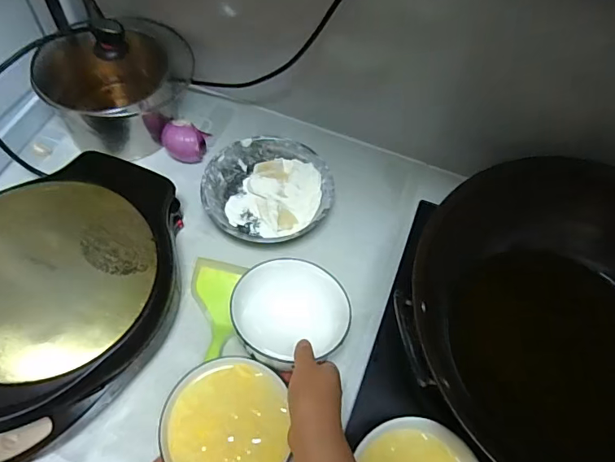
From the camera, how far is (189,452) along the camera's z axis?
470 mm

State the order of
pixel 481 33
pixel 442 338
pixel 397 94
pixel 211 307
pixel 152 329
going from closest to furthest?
pixel 442 338 → pixel 152 329 → pixel 211 307 → pixel 481 33 → pixel 397 94

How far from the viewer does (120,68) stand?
713mm

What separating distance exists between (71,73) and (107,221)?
11.16 inches

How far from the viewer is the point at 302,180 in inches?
27.31

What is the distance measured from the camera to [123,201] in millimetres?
580

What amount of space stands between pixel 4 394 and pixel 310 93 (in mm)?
596

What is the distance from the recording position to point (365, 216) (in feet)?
2.23

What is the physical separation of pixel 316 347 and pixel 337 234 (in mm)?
159

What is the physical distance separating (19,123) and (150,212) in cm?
30.2

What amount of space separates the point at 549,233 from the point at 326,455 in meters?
0.39

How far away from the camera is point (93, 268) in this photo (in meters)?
0.52

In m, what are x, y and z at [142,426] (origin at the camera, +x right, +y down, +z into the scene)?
(-0.194, 0.230, 0.546)

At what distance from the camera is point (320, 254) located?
648mm

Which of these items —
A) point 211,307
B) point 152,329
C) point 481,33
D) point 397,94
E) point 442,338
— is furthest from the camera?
point 397,94

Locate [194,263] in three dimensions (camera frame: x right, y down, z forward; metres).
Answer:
(-0.152, 0.044, 0.627)

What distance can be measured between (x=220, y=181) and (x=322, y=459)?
43.3cm

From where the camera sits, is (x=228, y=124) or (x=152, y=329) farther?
(x=228, y=124)

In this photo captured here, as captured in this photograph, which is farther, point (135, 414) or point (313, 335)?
point (313, 335)

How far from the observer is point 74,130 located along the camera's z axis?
2.304 ft

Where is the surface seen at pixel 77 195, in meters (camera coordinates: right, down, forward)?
(-0.282, -0.043, 0.571)

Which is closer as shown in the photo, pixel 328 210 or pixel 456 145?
pixel 328 210

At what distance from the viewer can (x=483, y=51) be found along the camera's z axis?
2.312 ft
